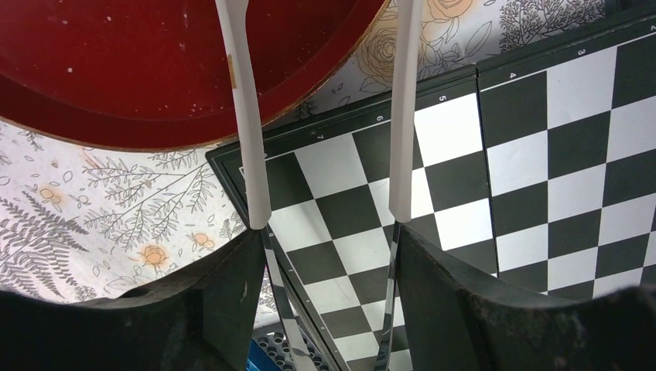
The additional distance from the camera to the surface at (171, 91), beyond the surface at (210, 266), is 10 centimeters.
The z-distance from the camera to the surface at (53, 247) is 26 centimeters.
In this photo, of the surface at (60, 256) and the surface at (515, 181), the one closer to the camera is the surface at (515, 181).
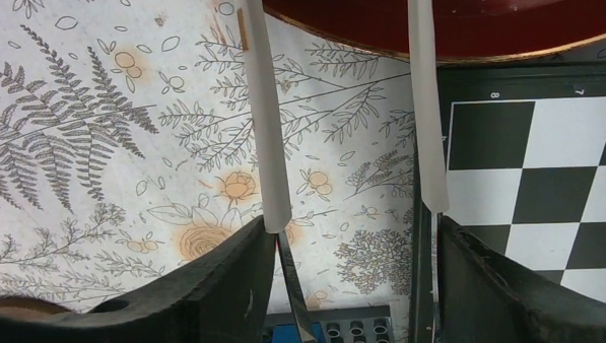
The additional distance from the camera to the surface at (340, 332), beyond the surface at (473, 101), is 12 centimeters.
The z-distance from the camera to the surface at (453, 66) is 17 centimeters.
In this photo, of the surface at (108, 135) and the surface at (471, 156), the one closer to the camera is the surface at (471, 156).
